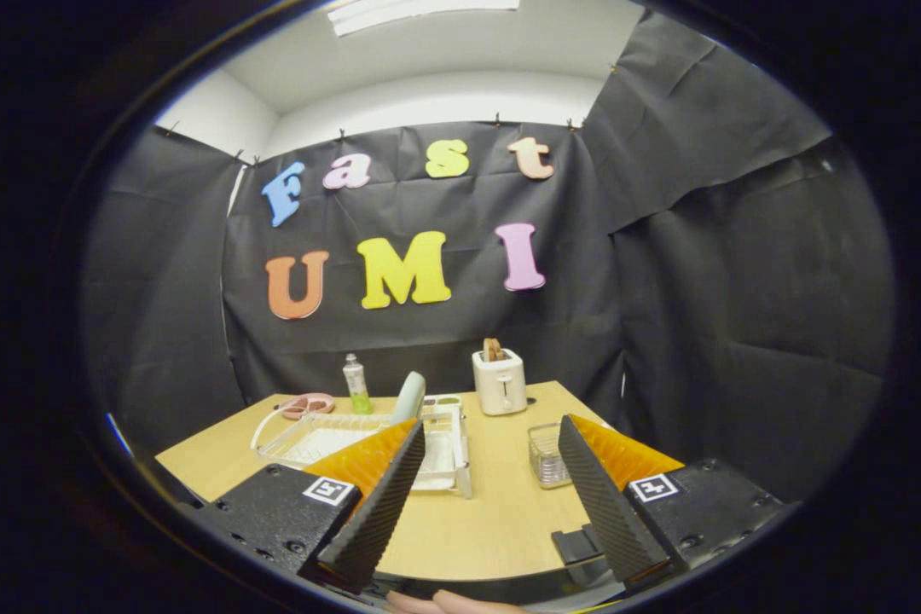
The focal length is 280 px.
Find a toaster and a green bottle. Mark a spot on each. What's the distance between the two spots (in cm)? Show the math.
Toaster: at (500, 381), depth ≈ 67.5 cm
Green bottle: at (357, 385), depth ≈ 70.6 cm
Offset across the image ≈ 41.4 cm
Depth offset = 70.6 − 67.5 = 3.1 cm
Straight-line distance = √(offset across the image² + depth offset²) = √(41.4² + 3.1²) = 41.5 cm
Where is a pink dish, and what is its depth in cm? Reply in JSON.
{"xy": [308, 404], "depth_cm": 71.4}
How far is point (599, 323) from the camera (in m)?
1.065
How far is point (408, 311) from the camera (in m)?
0.995
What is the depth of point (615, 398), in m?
1.059
